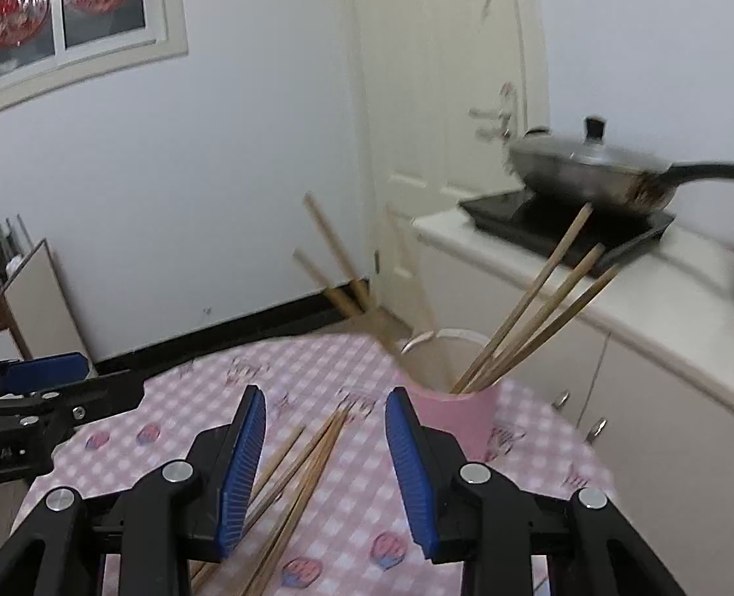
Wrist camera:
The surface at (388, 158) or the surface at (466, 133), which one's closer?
The surface at (466, 133)
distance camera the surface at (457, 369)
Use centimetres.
32.9 cm
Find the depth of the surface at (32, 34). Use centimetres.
91.2 cm
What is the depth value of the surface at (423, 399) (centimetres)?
26.6 cm
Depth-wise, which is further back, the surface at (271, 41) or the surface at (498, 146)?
The surface at (271, 41)
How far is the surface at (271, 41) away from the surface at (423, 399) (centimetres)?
159.0 cm
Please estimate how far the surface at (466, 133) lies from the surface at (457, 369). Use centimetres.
101.3 cm
